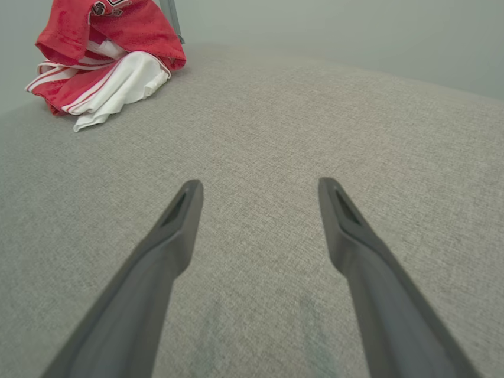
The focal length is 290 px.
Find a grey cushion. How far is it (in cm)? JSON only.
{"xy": [484, 182], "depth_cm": 19.6}
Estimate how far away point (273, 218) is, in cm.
19.0
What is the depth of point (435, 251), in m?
0.161
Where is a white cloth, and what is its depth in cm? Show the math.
Location: (137, 75)
Edge pixels: (74, 130), (157, 58)
Size in pixels = sqrt((157 - 74)**2 + (130 - 58)**2) = 110 px
Real size ~ 12.4 cm
Depth = focal length * real size / size in pixels = 290 * 12.4 / 110 = 32.7 cm
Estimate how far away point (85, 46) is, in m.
0.315
